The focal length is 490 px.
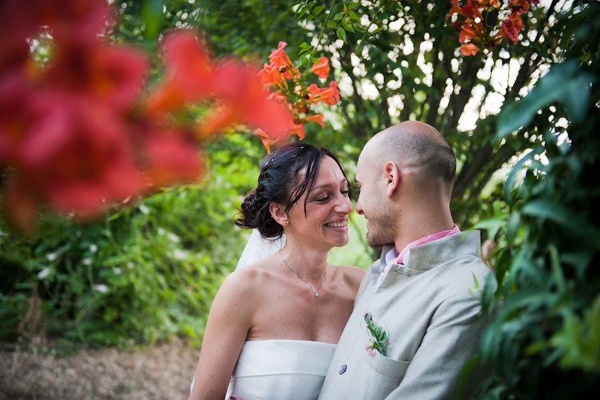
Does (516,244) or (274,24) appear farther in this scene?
(274,24)

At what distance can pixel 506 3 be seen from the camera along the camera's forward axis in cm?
181

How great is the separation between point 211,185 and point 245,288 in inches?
133

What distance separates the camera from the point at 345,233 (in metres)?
2.28

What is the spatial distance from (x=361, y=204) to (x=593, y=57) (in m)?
1.05

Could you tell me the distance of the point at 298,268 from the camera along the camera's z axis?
2.38m

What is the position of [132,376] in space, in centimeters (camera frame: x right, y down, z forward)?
(-157, 165, 455)

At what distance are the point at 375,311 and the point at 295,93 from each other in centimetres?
86

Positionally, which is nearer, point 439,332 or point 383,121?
point 439,332

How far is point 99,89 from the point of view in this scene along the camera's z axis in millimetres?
442

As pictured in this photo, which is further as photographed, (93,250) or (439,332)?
(93,250)

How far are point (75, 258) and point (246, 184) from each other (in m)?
1.96

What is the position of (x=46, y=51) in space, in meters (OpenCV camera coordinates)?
(-0.30, -0.18, 0.58)

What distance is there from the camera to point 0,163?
0.44 m

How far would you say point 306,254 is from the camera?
2391 millimetres

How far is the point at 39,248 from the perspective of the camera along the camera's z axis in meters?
4.57

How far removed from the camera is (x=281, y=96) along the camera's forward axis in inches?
71.2

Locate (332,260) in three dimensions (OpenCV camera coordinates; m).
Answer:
(0.42, 0.79, 6.33)

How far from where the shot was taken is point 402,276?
5.76 feet

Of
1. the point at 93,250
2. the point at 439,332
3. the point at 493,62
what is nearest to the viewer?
the point at 439,332

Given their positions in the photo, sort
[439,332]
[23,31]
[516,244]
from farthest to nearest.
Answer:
1. [439,332]
2. [516,244]
3. [23,31]

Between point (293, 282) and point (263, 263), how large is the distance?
7.0 inches

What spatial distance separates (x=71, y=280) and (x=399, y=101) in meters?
3.63
